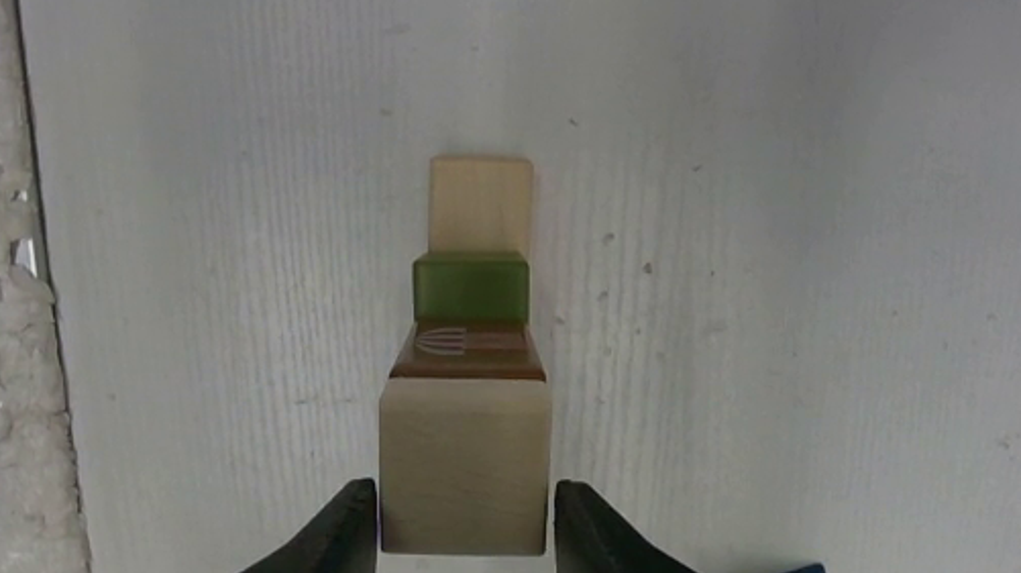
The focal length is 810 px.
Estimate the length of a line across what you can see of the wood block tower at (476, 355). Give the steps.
Real size ≈ 2.7 cm
Opposite edges: (400, 355), (536, 355)
Size in the image = 536 - 400 = 136 px
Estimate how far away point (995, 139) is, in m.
0.240
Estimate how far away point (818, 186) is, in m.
0.242
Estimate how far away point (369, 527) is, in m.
0.130
